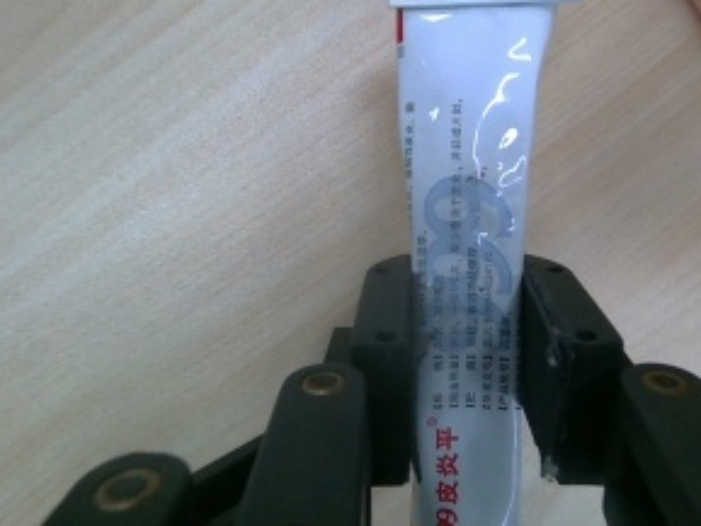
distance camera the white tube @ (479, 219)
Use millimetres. Around 87 millimetres
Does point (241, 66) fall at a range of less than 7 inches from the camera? Yes
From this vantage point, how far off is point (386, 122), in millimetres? Around 128 millimetres
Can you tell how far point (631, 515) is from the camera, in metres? Around 0.065 metres
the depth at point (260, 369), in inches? Around 5.1 inches
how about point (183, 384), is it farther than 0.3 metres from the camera No
